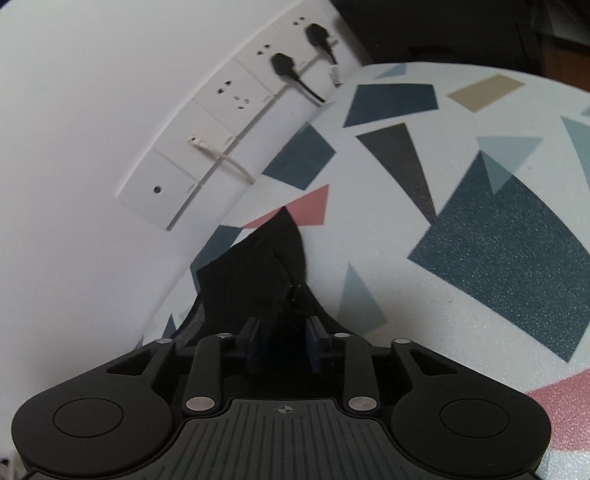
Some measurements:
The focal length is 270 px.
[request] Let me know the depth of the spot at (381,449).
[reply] About 41 millimetres
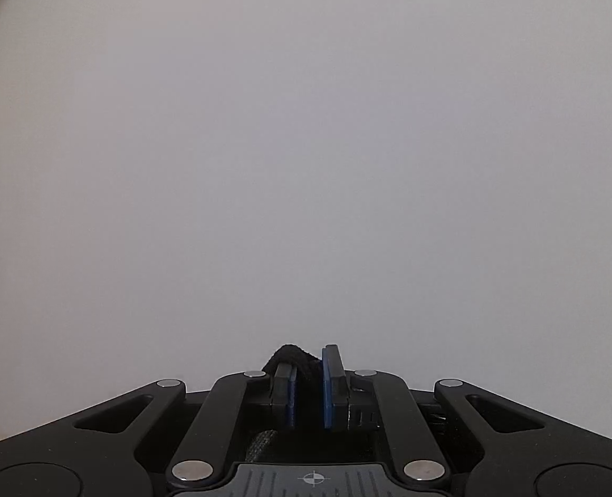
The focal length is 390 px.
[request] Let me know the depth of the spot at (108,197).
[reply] About 490 millimetres
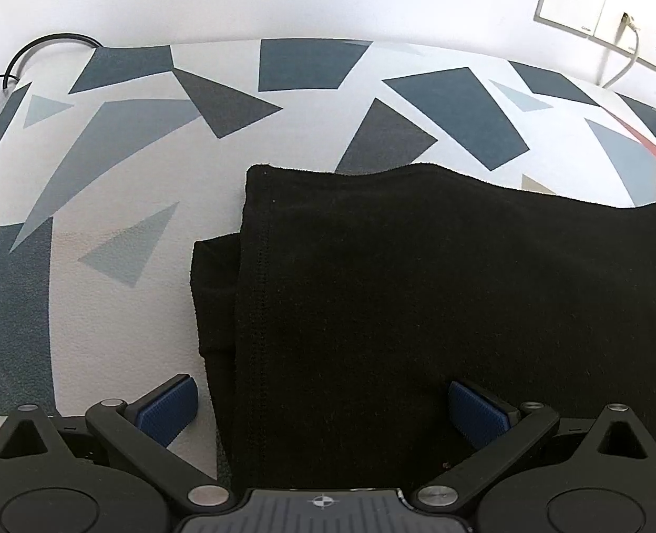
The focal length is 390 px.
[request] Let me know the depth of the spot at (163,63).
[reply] About 311 millimetres
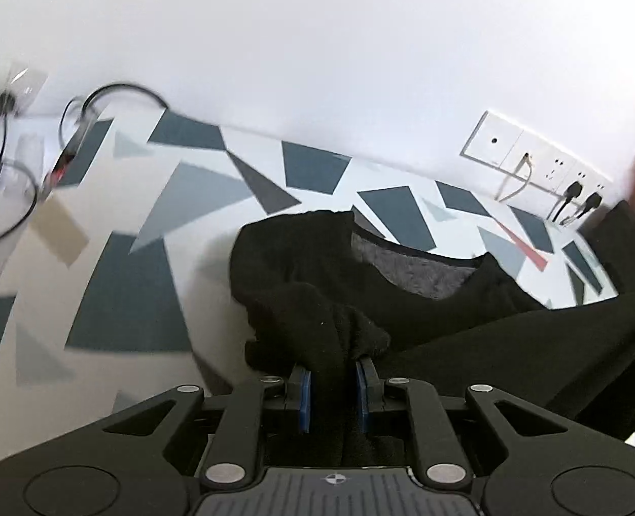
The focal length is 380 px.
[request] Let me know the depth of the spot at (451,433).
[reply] About 70 millimetres
